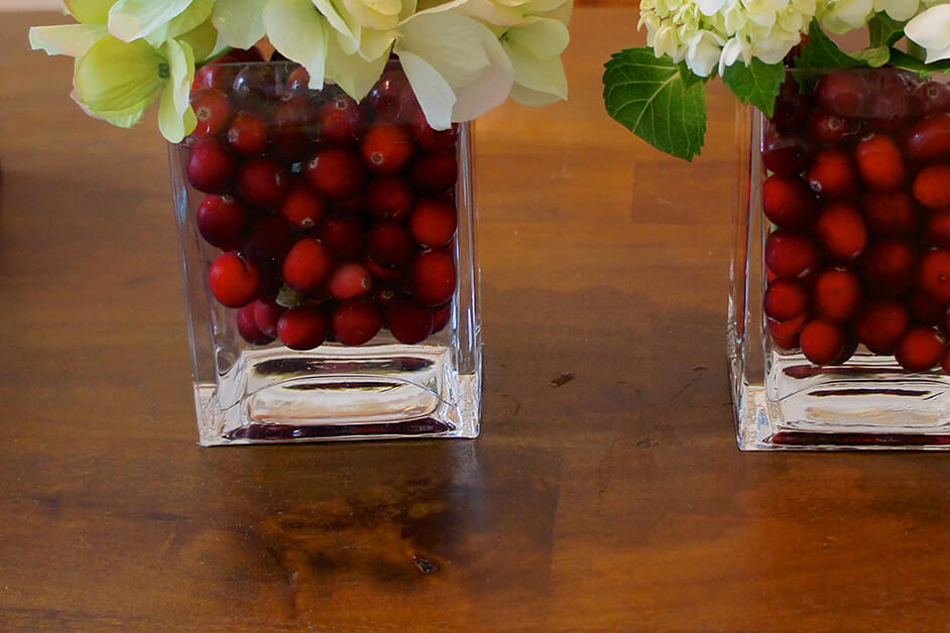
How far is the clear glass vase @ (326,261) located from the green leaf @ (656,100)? 0.126 metres
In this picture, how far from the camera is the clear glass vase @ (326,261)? 0.673 metres
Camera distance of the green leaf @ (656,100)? 0.676 metres
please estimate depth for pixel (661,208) 0.889 metres
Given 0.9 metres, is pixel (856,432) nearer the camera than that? Yes
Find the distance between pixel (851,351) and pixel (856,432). 0.033 metres
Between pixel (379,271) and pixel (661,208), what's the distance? 0.228 metres
